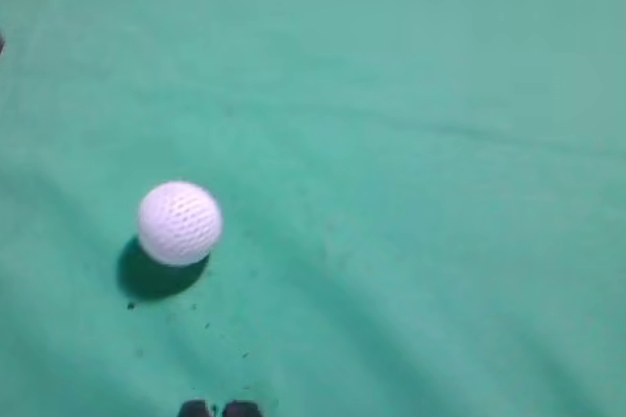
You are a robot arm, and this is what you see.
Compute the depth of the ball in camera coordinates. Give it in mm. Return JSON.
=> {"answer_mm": 287}
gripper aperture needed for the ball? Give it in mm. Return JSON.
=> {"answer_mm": 39}
